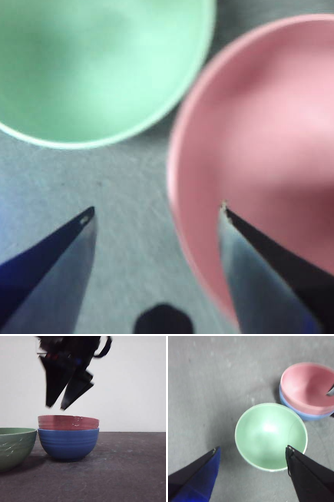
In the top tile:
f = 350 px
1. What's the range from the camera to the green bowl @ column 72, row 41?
0.249m
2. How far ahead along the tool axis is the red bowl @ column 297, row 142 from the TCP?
0.100m
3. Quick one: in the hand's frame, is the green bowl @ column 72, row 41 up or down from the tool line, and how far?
0.054m up
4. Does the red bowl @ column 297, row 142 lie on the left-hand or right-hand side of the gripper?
Right
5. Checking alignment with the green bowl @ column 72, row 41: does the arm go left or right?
Left
